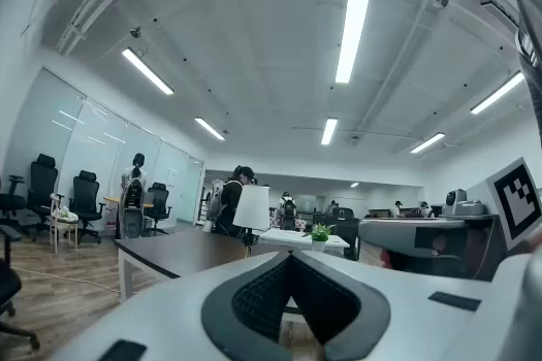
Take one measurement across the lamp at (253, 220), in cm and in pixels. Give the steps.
Physical size: about 14.8 cm
Endpoints: (233, 220), (268, 220)
Size in pixels = 268 - 233 = 35 px
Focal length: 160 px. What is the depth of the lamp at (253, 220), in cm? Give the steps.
Distance = focal length * physical size / size in pixels = 160 * 14.8 / 35 = 67.7 cm
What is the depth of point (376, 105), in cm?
316.8
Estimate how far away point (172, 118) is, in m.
3.623
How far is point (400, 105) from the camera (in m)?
2.932
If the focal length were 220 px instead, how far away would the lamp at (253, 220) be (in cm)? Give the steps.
Distance = focal length * physical size / size in pixels = 220 * 14.8 / 35 = 93.0 cm
